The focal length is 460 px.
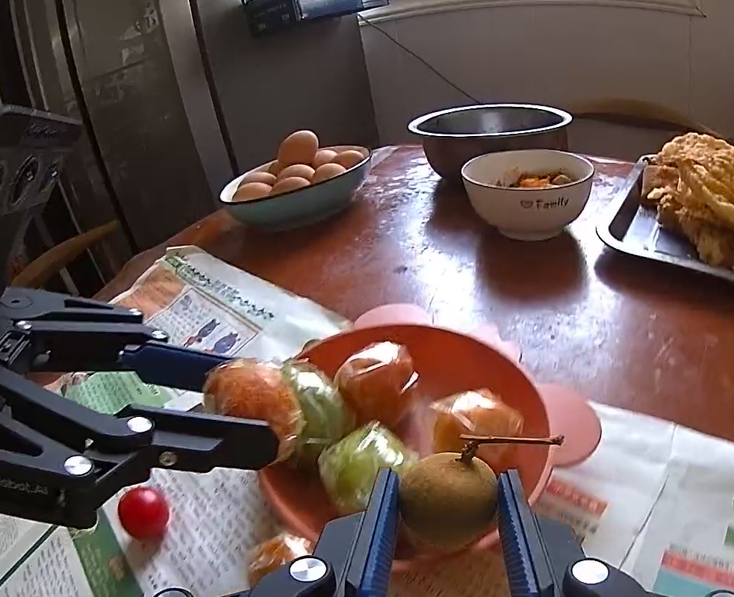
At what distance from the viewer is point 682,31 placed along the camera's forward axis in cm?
76.6

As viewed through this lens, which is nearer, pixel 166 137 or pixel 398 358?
pixel 398 358

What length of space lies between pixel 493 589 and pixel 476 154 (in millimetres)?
404

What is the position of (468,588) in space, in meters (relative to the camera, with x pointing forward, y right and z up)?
(0.152, 0.037, -0.114)

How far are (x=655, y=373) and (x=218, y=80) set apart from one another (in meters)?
0.926

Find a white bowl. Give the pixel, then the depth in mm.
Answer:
(527, 193), 327 mm

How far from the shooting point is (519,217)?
347 mm

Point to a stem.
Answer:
(520, 440)

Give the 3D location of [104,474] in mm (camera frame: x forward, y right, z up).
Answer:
(103, -73, -43)

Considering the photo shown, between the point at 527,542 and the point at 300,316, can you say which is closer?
the point at 527,542

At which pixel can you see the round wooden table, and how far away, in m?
(676,342), 0.237 m

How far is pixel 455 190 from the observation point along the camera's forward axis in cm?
50.5

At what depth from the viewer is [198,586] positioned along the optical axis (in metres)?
0.178

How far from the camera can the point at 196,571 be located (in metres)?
0.186

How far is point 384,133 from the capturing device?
132.0 cm

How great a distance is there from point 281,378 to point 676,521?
177 mm

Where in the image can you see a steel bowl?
[490,131]

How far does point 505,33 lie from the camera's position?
1016 mm

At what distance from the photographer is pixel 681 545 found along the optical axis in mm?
136

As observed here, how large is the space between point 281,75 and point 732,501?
109.9cm

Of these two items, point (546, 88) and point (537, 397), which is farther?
point (546, 88)
